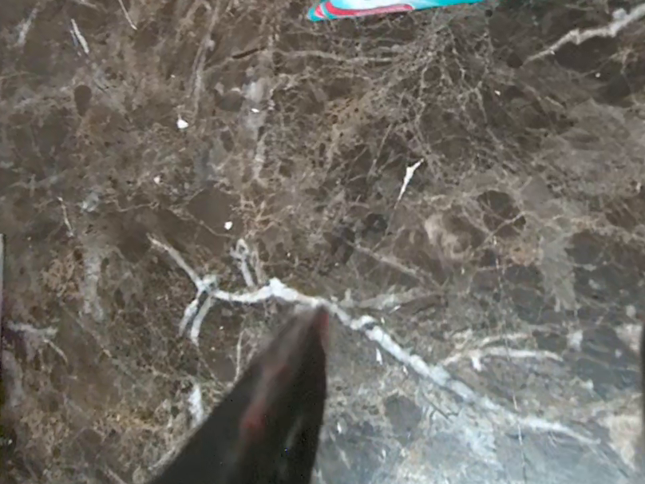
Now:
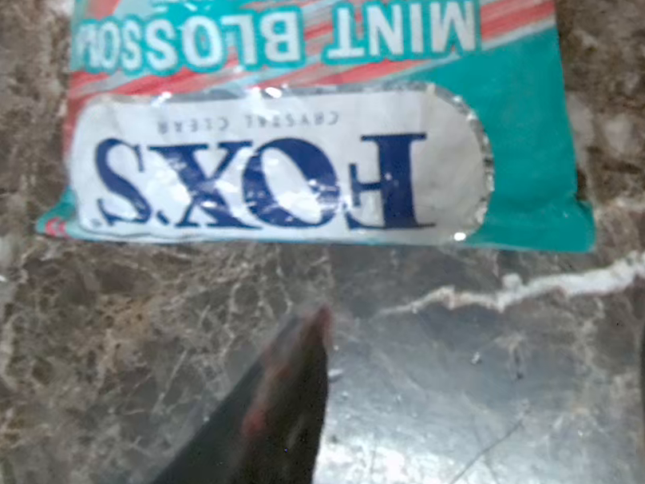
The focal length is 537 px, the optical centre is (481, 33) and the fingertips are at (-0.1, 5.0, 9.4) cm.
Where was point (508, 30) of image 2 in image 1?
out of view
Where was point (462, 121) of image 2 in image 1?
out of view
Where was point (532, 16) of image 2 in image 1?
out of view
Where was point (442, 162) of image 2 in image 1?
out of view
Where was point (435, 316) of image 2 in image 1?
[567, 52]
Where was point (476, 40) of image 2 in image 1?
out of view
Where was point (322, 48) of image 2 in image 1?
out of view
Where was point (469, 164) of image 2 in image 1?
out of view
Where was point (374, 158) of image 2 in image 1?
out of view
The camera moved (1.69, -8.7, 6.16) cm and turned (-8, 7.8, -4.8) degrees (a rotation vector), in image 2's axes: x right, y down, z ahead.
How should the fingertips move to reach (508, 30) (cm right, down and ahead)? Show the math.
Same point in image 1: out of view, so can't triangulate
Depth ≈ 10.8 cm
Right of the camera = (x - centre x) × depth / focal length = (508 - 481) × 10.8 / 537 = 0.5 cm
Down from the camera = (y - centre y) × depth / focal length = (30 - 33) × 10.8 / 537 = -0.1 cm
From the fingertips = (right, down, depth) - fingertips = (0.5, -0.1, 10.8) - (-0.1, 5.0, 9.4) = (0.6, -5.1, 1.4) cm
Would the fingertips close on that exact spot? no
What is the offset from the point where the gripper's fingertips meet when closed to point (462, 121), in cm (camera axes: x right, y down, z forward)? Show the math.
Same point in image 1: out of view, so can't triangulate
Depth ≈ 10.7 cm
Right of the camera ≈ -0.4 cm
Down from the camera ≈ 1.6 cm
From the fingertips = (right, down, depth) - fingertips = (-0.4, 1.6, 10.7) - (-0.1, 5.0, 9.4) = (-0.3, -3.4, 1.3) cm
Would the fingertips close on that exact spot? no
